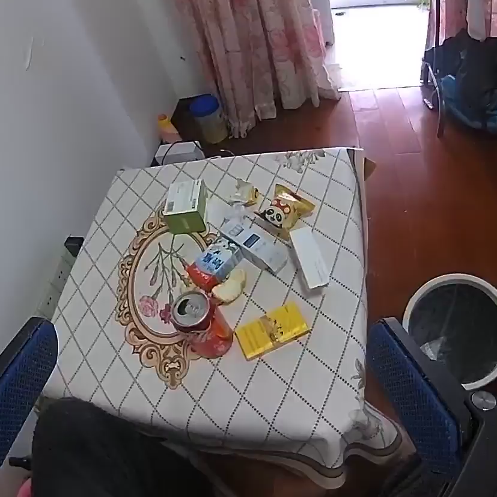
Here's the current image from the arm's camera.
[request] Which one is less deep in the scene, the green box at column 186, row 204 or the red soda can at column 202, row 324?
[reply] The red soda can is closest.
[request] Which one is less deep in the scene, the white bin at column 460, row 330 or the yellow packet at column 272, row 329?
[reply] The yellow packet is closest.
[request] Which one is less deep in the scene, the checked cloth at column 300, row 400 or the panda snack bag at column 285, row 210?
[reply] The checked cloth is closest.
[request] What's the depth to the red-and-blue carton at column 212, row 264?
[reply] Roughly 60.0 centimetres from the viewpoint.
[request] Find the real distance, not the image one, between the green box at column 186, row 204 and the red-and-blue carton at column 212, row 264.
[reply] About 13.2 centimetres apart.
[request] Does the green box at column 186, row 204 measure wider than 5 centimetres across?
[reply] yes
